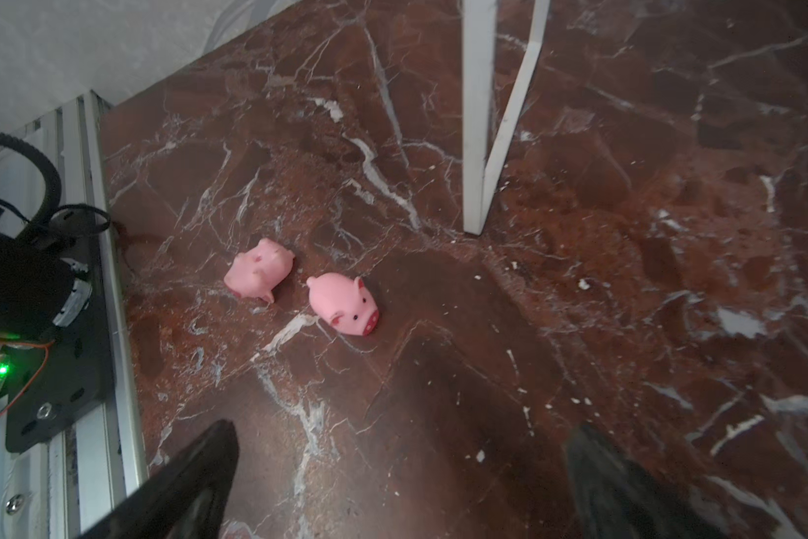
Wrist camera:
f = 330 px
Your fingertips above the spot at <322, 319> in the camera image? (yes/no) no
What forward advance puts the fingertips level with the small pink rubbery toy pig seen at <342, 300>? 110 mm
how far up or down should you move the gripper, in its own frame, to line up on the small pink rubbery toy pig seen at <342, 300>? down: 34 mm
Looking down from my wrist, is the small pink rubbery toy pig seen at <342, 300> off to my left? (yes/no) yes
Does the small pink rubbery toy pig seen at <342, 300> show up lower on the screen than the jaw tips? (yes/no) no
